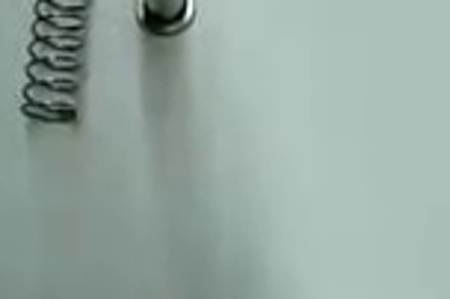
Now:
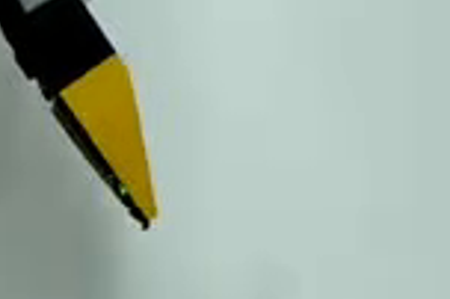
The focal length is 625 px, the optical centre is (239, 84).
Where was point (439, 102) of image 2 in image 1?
out of view
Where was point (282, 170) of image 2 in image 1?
out of view
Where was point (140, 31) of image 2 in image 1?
out of view
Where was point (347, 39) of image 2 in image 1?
out of view
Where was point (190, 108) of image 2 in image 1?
out of view
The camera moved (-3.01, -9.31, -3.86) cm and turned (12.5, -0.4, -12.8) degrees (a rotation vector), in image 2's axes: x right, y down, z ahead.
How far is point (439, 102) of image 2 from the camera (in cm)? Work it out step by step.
Match in image 1: out of view, so can't triangulate
Depth by eye ≈ 29.5 cm
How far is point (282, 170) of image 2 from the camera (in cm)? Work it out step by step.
Match in image 1: out of view, so can't triangulate
Depth by eye ≈ 26.4 cm
